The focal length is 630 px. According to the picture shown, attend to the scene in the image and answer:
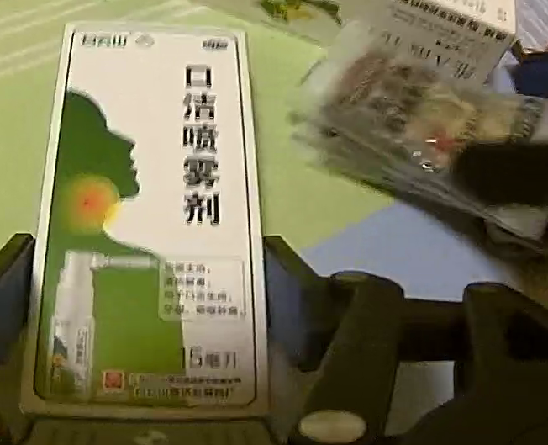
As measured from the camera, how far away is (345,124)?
0.612ft

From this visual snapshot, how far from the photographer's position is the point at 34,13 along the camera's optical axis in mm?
206

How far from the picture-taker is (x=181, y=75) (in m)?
0.167

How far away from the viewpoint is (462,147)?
172 mm

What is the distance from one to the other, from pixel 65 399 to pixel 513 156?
0.125 m

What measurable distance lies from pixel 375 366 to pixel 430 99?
0.392 feet

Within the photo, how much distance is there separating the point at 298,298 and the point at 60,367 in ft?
0.171

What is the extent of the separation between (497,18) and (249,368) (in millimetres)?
146

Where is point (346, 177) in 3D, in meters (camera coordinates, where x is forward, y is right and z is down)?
(0.208, 0.024, -0.014)

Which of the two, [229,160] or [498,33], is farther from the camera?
[498,33]

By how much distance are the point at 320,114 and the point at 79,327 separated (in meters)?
0.097

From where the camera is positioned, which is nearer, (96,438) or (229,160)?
(96,438)

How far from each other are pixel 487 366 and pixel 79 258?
9.4 cm

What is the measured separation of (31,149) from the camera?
185 millimetres

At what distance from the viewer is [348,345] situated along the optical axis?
91mm

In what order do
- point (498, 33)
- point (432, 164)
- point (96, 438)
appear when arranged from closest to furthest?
point (96, 438) → point (432, 164) → point (498, 33)

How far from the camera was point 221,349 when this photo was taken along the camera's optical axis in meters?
0.137

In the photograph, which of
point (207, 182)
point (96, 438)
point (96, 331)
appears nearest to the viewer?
point (96, 438)

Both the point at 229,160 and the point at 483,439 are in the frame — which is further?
the point at 229,160

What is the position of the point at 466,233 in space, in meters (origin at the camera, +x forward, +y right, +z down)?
(0.210, 0.066, 0.006)

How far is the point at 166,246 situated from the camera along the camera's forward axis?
0.144 metres

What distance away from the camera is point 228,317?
14.0 centimetres

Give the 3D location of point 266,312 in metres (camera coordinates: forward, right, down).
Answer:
(0.141, -0.001, 0.020)
